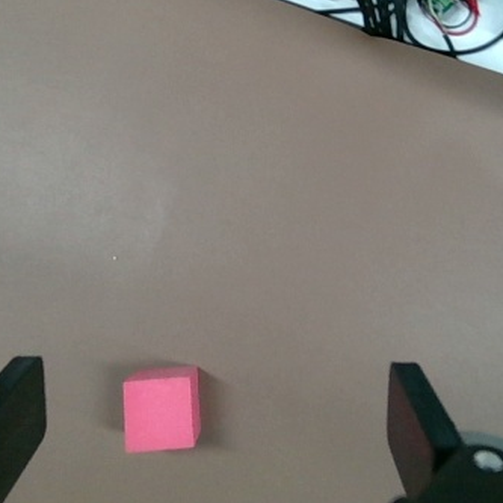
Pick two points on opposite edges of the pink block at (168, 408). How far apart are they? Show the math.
Actual size ~ 6.4 cm
Endpoints: (125, 411), (199, 407)
Apparent size = sqrt((199 - 125)**2 + (411 - 407)**2) = 74 px
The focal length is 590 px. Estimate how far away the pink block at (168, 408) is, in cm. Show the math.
Depth = focal length * actual size / apparent size = 590 * 6.4 / 74 = 51.0 cm
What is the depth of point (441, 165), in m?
0.593
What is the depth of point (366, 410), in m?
0.555
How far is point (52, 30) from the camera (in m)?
0.629
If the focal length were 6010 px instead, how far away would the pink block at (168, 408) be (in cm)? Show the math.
Depth = focal length * actual size / apparent size = 6010 * 6.4 / 74 = 519.8 cm
